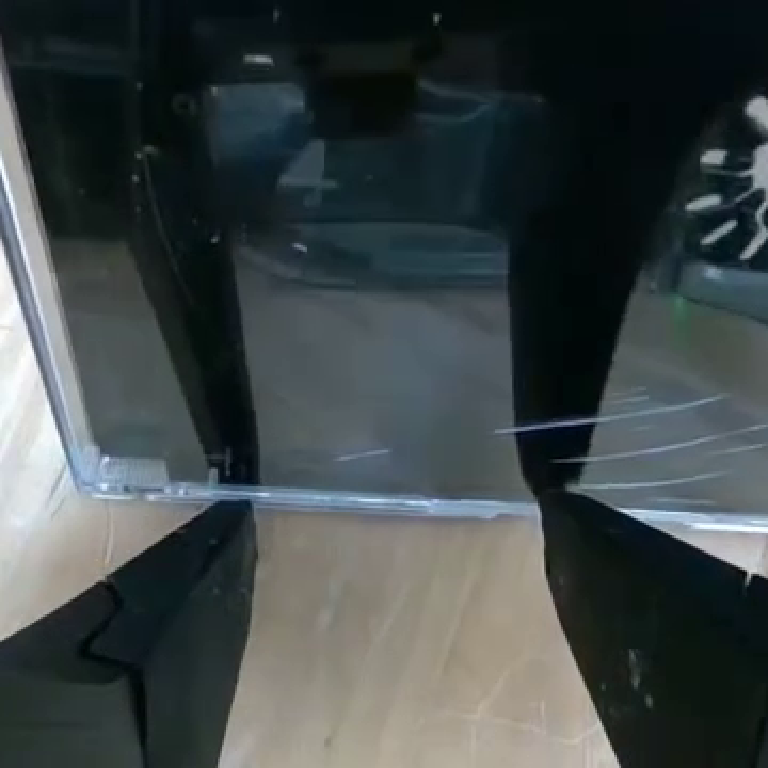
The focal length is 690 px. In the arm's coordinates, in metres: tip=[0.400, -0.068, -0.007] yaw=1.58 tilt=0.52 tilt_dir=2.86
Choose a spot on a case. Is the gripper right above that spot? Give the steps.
Case: at (421, 235)
Where the gripper would land: (394, 511)
Offset right in the image ≈ -0.009 m (as if seen from straight overhead; perspective puts the point's pixel right of the landing spot)
Offset up in the image ≈ 0.027 m
Image right, in the arm's axes = (cos(yaw), sin(yaw)) = (cos(1.58), sin(1.58)) = (-0.009, 1.000)
Image up, in the arm's axes = (-sin(yaw), cos(yaw)) = (-1.000, -0.009)
Move = offset right × image right + offset up × image up = -0.009 × (-0.009, 1.000) + 0.027 × (-1.000, -0.009) = (-0.027, -0.009) m
Target = tip + move = (0.400, -0.068) + (-0.027, -0.009) = (0.373, -0.077) m
Distance to move = √((-0.027)² + (-0.009)²) = 0.028 m
Lined up (within 0.02 m)? 0.028 ≥ 0.02, so no
